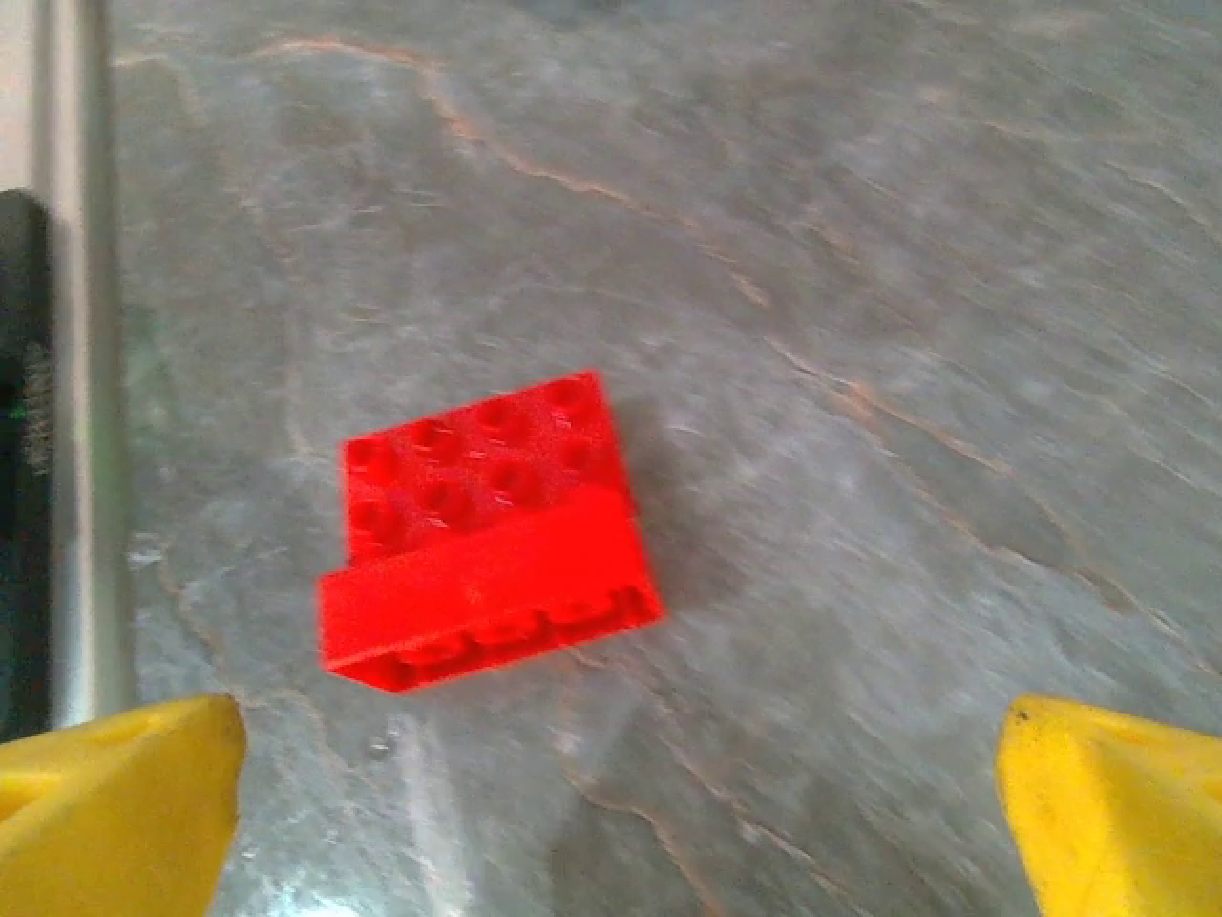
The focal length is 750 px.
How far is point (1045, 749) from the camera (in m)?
0.084
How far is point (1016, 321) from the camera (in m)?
0.181
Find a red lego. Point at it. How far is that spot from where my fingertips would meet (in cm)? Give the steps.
Where the fingertips would meet: pixel (621, 733), depth ≈ 9.3 cm
Red lego: pixel (493, 543), depth ≈ 14.5 cm
Forward = object depth − fingertip depth = 14.5 − 9.3 = 5.2 cm
Right of the fingertips ≈ -2.5 cm
Down from the fingertips ≈ -1.8 cm
Distance = √(forward² + right² + down²) = √(5.2² + (-2.5)² + (-1.8)²) = 6.0 cm
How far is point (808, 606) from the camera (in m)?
0.159
